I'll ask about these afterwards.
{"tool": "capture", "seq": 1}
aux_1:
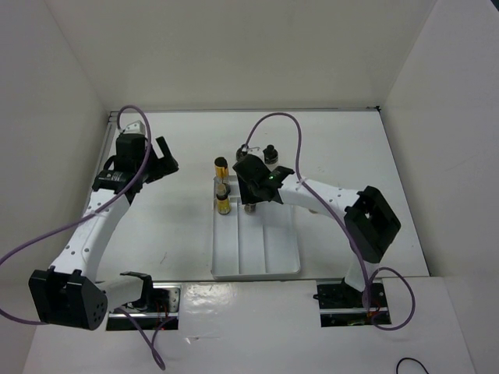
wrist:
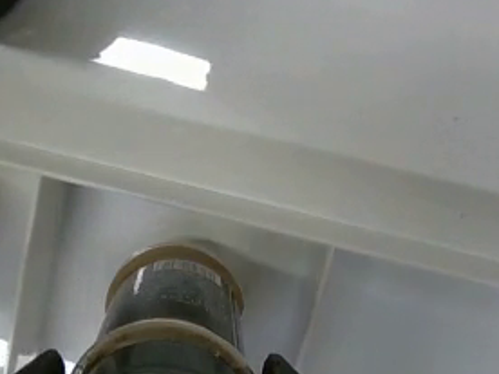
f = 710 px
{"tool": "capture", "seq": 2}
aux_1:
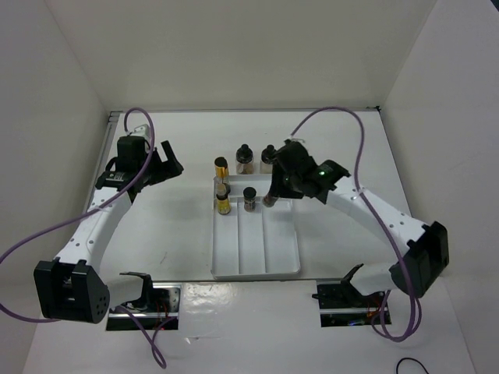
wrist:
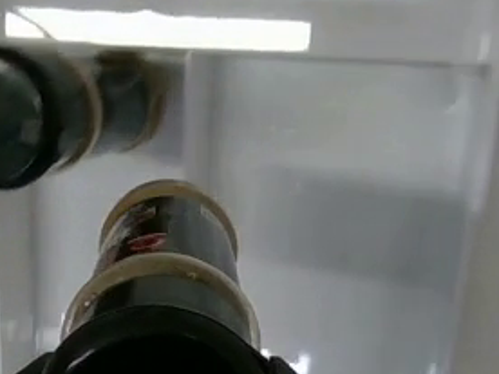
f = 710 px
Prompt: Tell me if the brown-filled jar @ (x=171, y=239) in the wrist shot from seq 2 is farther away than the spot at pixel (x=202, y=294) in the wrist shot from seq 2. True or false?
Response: true

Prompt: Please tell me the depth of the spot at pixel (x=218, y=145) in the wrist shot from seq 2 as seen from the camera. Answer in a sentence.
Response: Its depth is about 12 inches.

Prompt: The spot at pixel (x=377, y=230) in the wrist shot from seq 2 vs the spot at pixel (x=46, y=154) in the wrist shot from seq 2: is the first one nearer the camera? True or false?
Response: false

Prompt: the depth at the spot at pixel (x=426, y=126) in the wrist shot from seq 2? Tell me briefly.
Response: About 11 inches.

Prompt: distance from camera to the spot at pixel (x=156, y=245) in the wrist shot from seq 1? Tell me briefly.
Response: 8 inches, roughly.

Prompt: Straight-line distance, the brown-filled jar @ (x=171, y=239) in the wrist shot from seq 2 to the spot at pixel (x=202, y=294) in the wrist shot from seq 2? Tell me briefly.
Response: 1 inch

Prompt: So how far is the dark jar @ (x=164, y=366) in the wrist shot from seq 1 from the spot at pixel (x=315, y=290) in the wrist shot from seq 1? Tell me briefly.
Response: Close to 5 inches.

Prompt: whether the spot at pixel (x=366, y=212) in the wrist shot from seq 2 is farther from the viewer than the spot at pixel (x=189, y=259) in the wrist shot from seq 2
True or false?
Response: true

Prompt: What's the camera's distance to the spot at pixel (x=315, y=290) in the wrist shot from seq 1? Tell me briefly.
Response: 9 inches, roughly.

